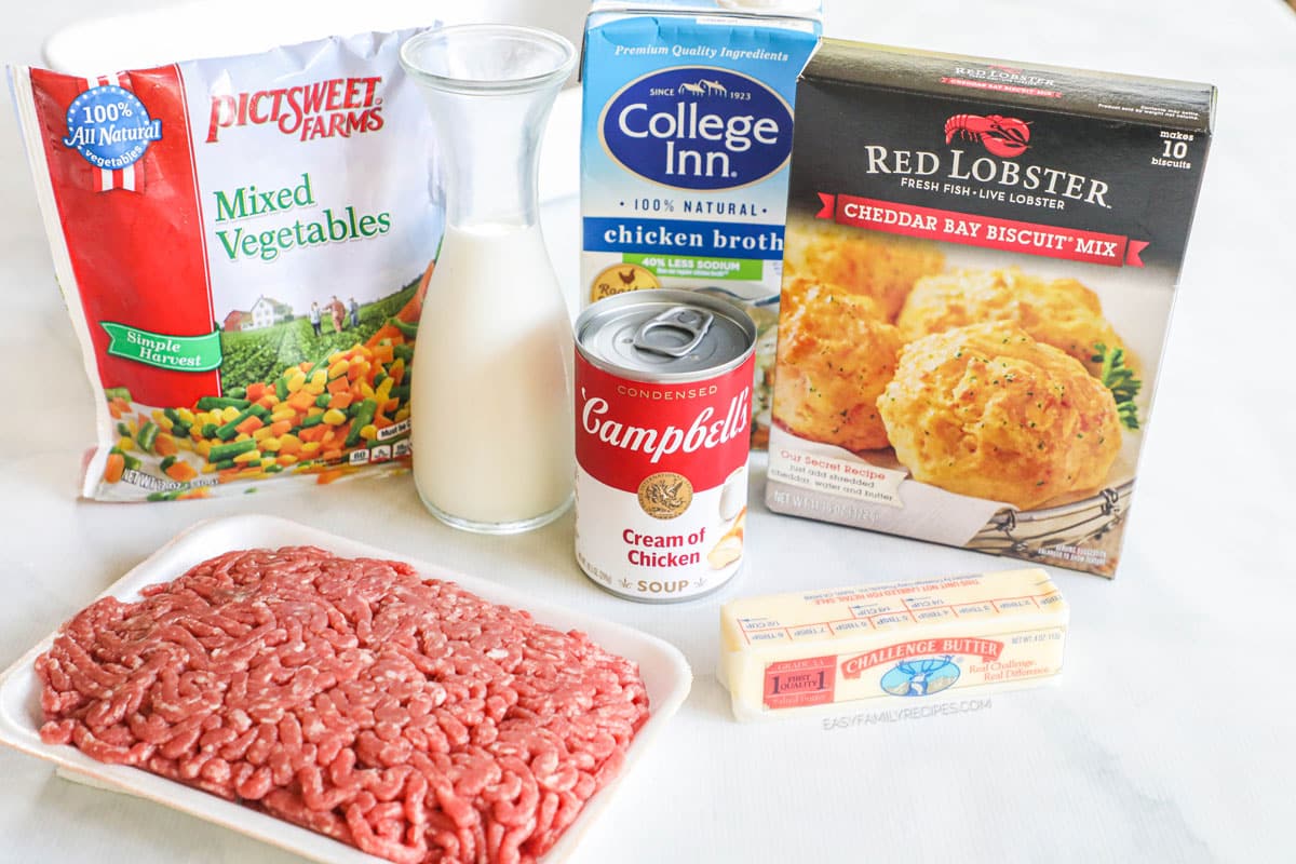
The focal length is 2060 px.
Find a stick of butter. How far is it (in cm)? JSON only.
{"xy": [890, 642], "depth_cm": 70.0}
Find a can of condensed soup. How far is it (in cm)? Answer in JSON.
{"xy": [661, 443], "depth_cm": 72.0}
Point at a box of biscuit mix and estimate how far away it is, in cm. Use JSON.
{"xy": [976, 296], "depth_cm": 74.7}
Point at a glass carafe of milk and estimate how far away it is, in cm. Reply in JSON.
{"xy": [490, 289], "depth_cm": 76.2}
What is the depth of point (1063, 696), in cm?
72.5
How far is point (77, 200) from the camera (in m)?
0.75
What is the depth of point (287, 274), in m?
0.78
